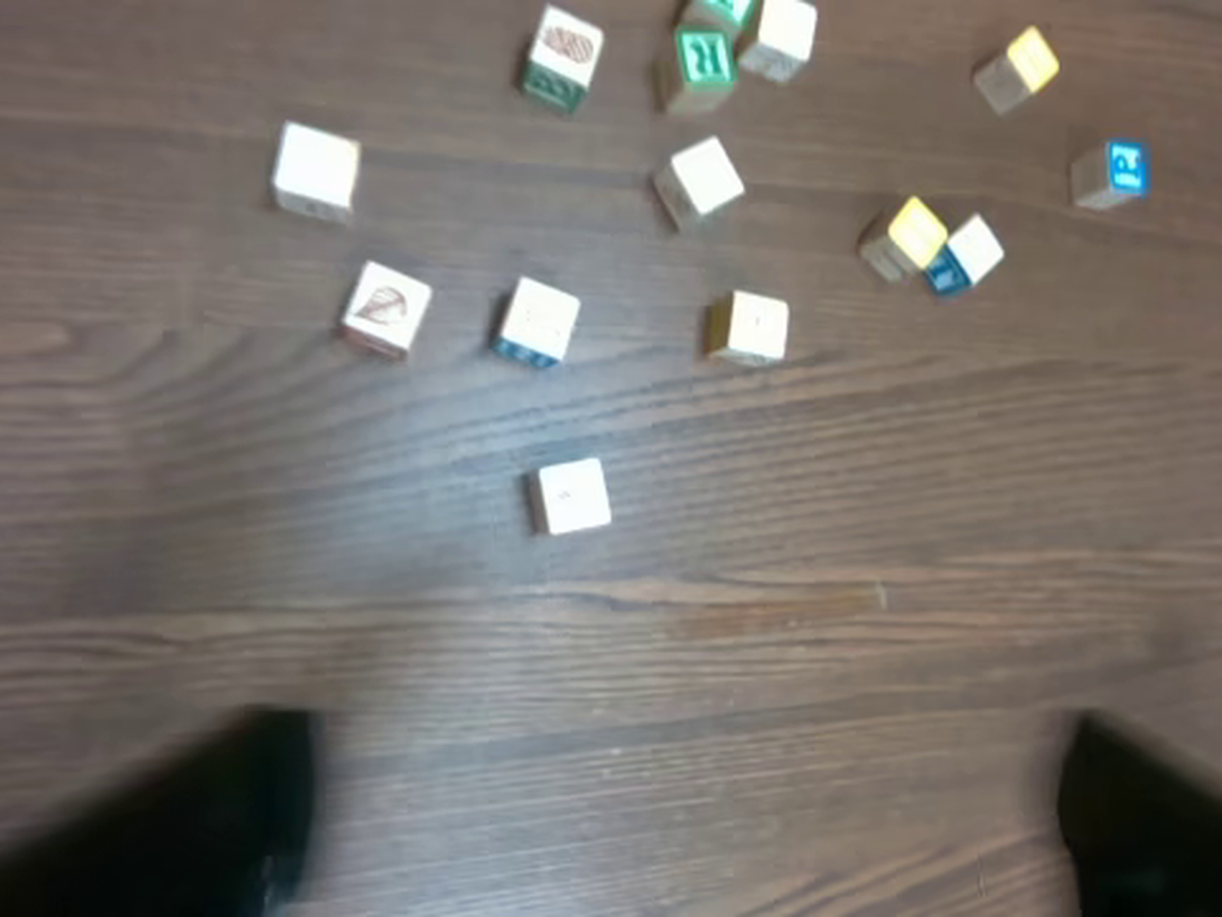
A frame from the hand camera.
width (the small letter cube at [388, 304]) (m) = 0.031
